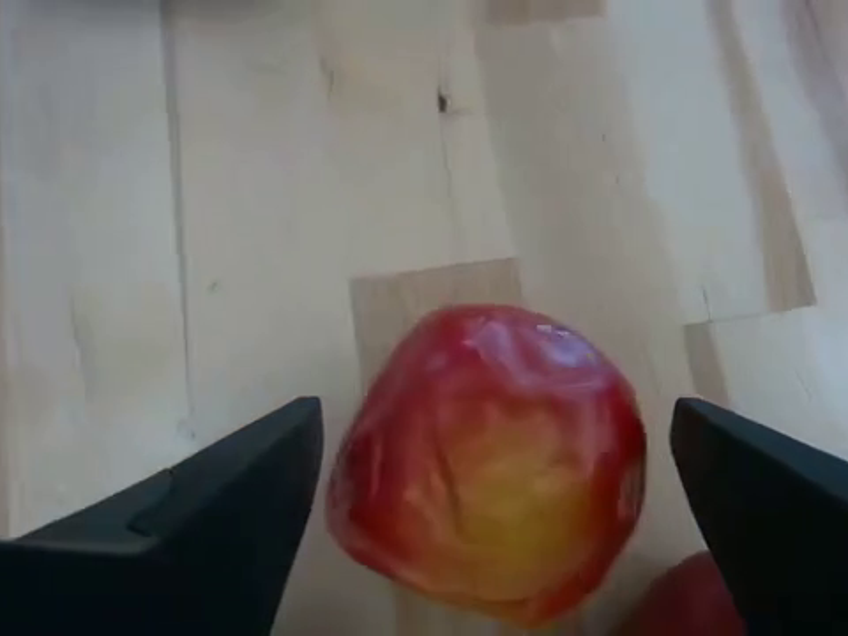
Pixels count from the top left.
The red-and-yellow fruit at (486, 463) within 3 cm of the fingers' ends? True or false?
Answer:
True
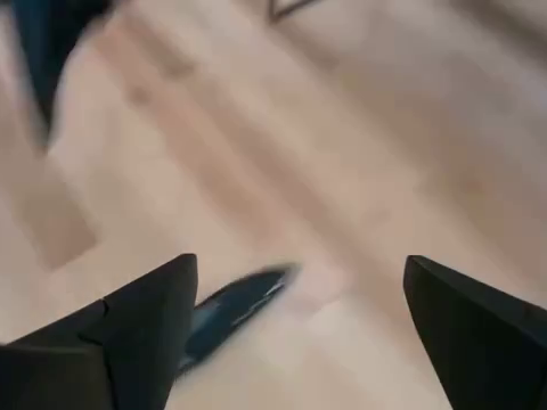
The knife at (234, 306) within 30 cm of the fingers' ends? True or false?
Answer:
True
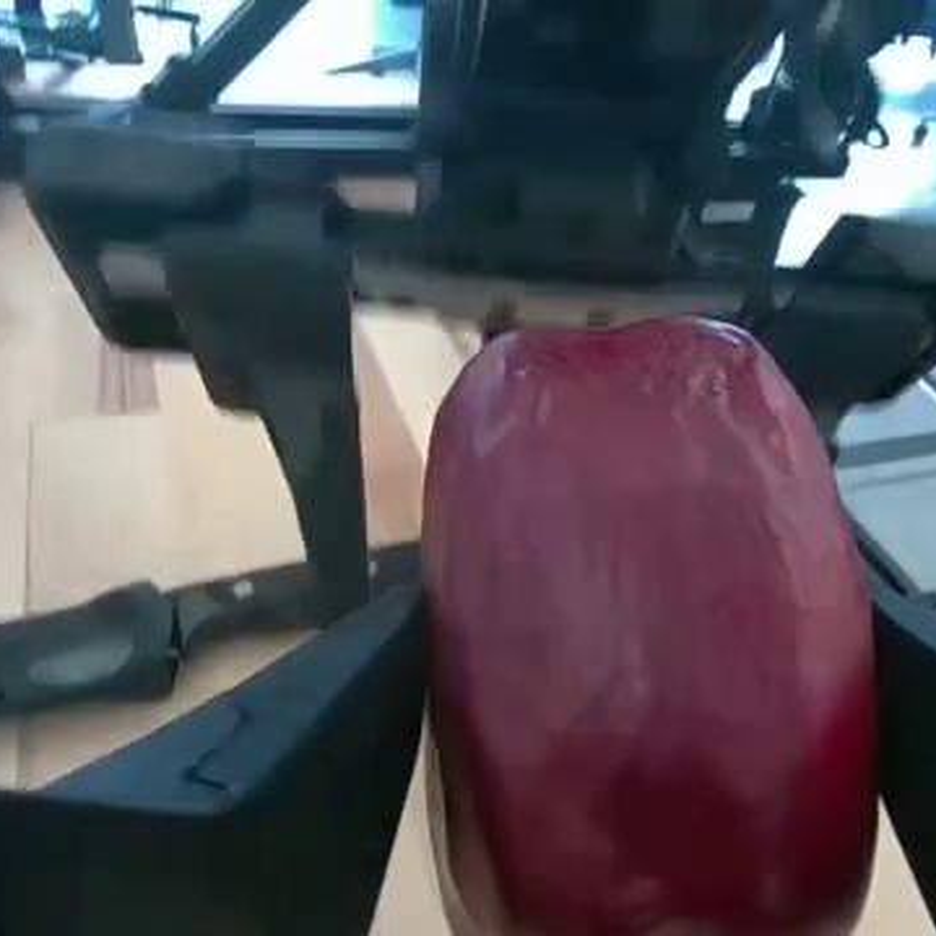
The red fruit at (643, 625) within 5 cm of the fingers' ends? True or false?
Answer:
True
